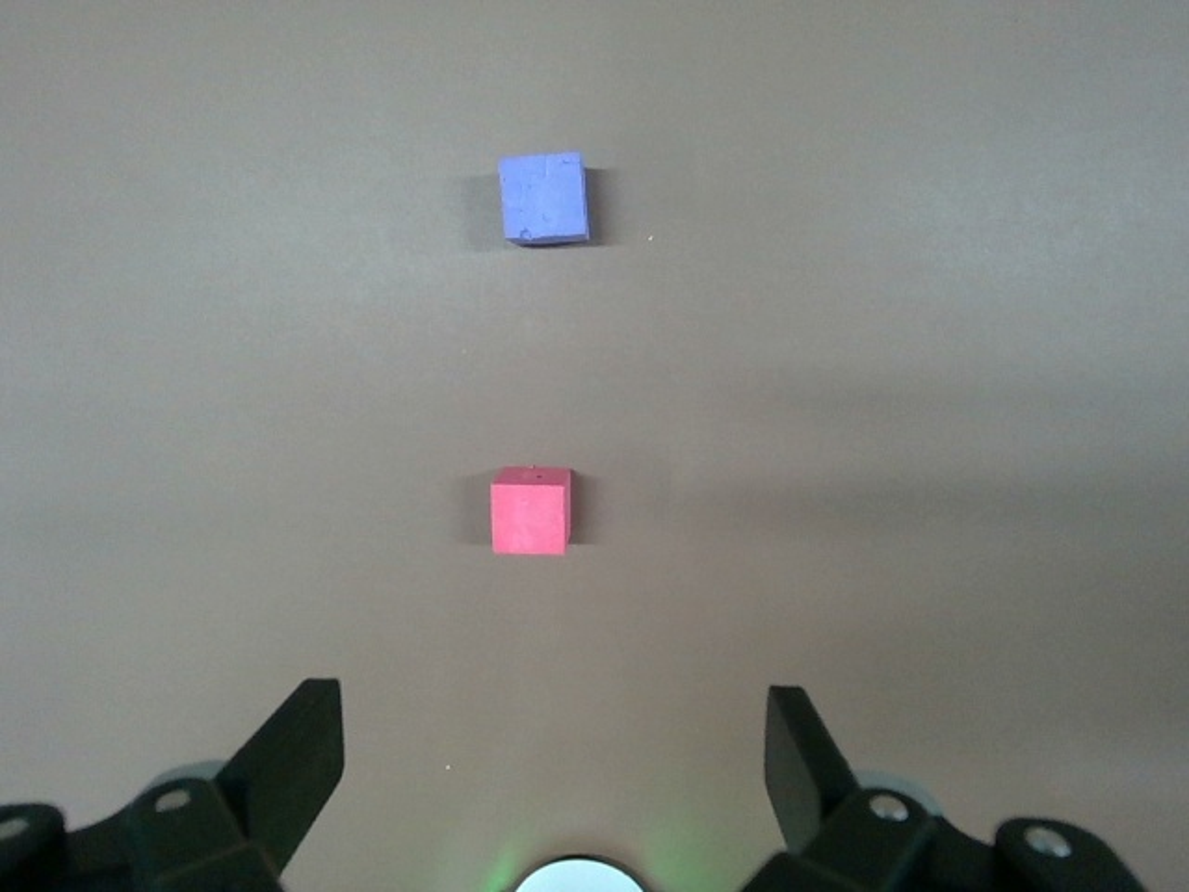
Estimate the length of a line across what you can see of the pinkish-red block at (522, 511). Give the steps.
Real size ≈ 6.7 cm
Endpoints: (489, 511), (571, 511)
Apparent size = 571 - 489 = 82 px
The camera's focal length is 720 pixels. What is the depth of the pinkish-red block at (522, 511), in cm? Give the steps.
Depth = focal length × real size / apparent size = 720 × 6.7 / 82 = 58.8 cm
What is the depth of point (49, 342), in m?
0.63
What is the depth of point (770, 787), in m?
0.15
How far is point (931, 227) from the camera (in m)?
0.58
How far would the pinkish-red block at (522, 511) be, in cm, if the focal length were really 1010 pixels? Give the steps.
Depth = focal length × real size / apparent size = 1010 × 6.7 / 82 = 82.5 cm
